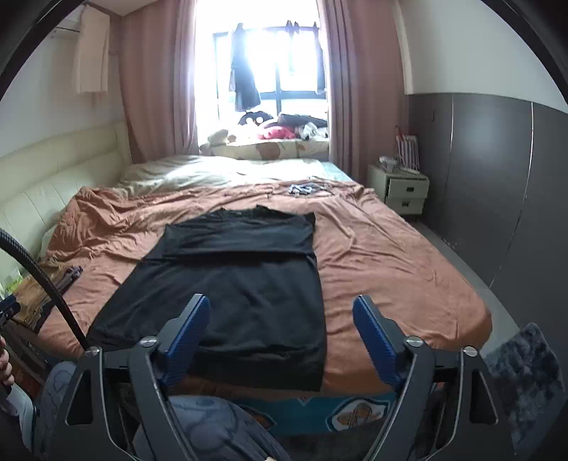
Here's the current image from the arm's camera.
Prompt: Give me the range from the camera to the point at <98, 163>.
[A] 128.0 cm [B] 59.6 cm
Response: [A] 128.0 cm

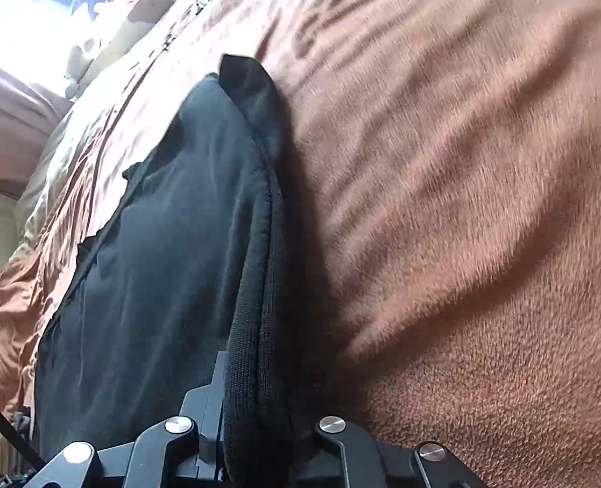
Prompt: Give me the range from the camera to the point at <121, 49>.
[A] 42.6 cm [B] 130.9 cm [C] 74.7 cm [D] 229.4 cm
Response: [B] 130.9 cm

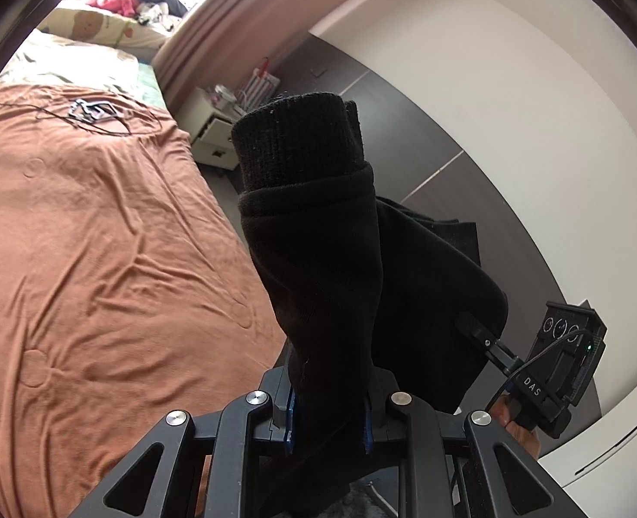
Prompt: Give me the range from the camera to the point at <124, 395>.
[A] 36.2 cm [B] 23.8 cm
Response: [B] 23.8 cm

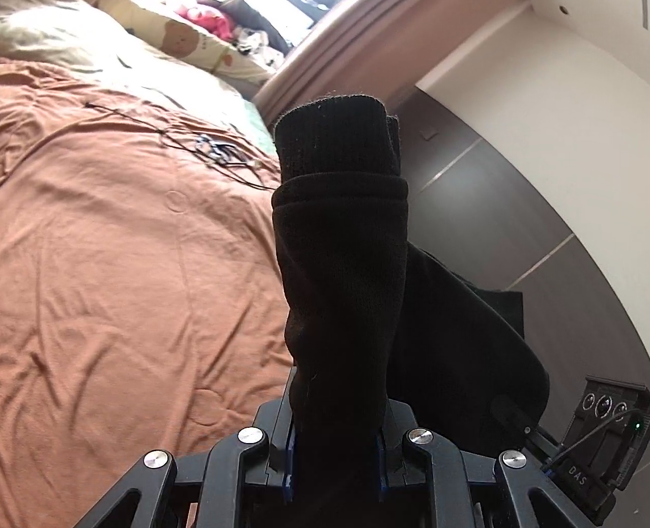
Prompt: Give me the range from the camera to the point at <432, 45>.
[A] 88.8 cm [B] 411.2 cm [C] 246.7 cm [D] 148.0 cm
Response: [D] 148.0 cm

